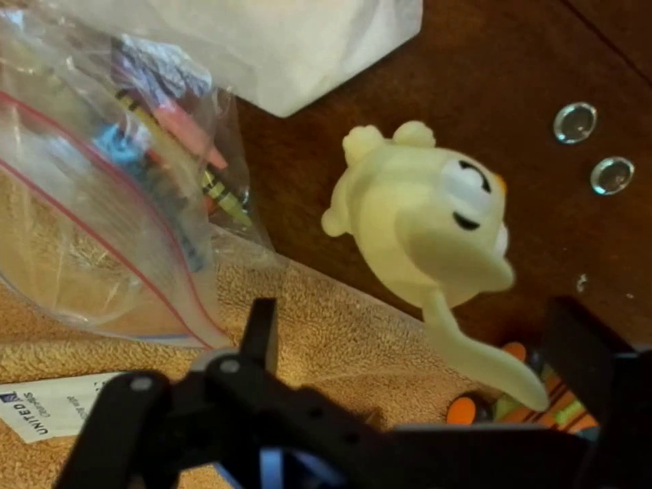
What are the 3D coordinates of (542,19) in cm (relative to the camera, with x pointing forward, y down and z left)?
(20.6, -9.2, -8.9)

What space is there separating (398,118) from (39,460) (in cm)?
26.0

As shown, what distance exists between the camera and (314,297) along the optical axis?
0.242 meters

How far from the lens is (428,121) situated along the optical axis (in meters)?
0.220

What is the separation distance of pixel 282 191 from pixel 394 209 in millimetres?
91

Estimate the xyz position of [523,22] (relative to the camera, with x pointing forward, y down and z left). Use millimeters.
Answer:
(206, -91, -81)

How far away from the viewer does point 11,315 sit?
9.49 inches

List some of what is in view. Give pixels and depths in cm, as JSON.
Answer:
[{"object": "rabbit doll", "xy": [415, 224], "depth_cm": 13.8}, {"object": "packet", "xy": [49, 407], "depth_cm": 24.3}]

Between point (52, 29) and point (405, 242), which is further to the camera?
point (52, 29)

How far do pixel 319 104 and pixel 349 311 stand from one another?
0.329ft

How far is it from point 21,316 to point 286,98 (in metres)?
0.167

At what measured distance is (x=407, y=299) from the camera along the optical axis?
6.60 inches

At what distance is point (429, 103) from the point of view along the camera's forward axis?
8.53 inches

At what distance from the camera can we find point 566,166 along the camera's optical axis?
9.20 inches

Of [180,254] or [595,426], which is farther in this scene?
[595,426]

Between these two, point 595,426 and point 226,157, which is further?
point 595,426

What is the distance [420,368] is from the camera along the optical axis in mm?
267

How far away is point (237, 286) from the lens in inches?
8.96
